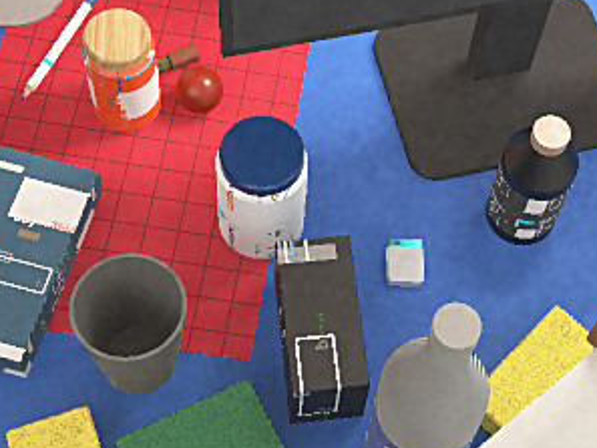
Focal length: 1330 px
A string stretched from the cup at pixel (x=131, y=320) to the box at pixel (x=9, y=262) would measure 11.0 cm.
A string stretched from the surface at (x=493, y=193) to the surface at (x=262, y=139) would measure 21.7 cm.
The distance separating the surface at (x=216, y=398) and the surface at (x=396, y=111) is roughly 32.4 cm.
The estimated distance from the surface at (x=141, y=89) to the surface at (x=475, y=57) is 30.5 cm.
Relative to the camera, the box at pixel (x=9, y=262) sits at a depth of 110.6 cm.
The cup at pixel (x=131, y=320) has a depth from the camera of 110.9 cm.
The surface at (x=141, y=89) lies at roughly 114.7 cm from the camera.
